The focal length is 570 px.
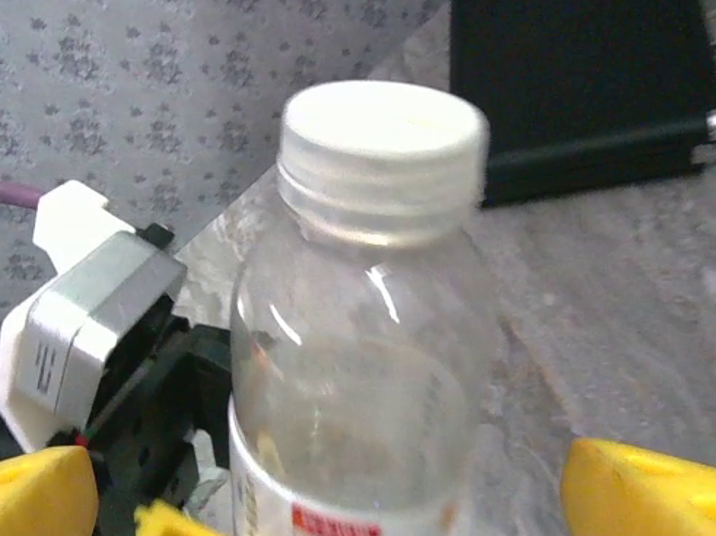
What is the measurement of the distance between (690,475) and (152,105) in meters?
0.637

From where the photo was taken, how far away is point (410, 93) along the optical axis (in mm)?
125

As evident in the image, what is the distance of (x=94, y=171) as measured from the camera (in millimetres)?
628

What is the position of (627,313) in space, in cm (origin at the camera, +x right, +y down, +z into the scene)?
(20.2, 3.4, 44.0)

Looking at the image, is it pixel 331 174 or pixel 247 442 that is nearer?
pixel 331 174

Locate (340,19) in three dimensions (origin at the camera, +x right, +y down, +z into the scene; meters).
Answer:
(-0.021, -0.297, 0.671)

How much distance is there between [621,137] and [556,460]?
243 millimetres

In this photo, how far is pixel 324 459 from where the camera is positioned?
0.427 feet

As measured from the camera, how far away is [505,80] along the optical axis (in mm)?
506

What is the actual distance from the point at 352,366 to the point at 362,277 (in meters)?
0.019

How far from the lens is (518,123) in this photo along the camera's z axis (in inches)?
18.84

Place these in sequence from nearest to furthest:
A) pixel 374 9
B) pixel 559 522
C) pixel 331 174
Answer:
pixel 331 174
pixel 559 522
pixel 374 9

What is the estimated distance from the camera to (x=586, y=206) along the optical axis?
49.1cm

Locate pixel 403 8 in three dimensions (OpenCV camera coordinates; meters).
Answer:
(0.056, -0.325, 0.705)

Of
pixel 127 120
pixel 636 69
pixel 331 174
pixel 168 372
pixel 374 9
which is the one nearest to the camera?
pixel 331 174

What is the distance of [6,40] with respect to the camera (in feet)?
1.645

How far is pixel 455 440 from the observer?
133mm

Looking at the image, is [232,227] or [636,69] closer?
[636,69]

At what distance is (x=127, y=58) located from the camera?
57.0 centimetres

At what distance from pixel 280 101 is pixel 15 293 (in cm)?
40.5

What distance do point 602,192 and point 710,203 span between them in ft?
0.254

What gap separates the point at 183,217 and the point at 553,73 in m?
0.476

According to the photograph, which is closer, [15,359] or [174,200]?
[15,359]
